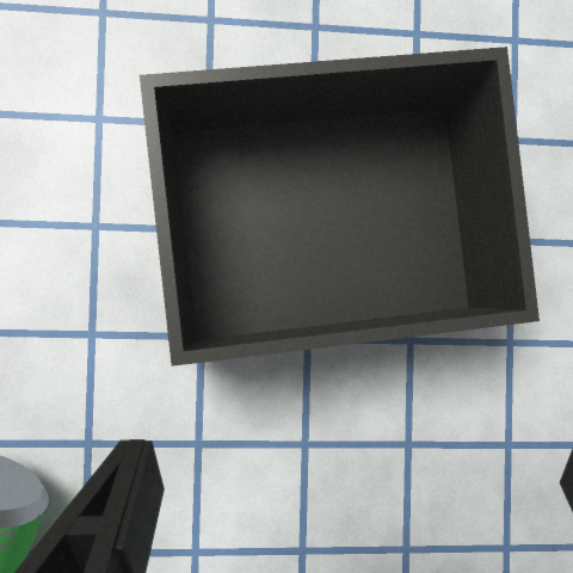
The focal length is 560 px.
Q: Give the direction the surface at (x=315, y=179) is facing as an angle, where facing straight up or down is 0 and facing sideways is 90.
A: 0°.
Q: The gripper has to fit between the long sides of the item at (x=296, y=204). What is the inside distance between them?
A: 0.099 metres.
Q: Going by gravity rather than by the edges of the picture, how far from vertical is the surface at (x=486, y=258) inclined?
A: 0°.
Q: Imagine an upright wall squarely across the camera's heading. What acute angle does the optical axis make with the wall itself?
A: 4°.
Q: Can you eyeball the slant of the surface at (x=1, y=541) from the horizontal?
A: 53°.
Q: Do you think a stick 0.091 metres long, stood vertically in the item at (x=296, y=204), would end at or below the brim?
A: No.
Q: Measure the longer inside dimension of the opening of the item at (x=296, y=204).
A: 0.134 metres.
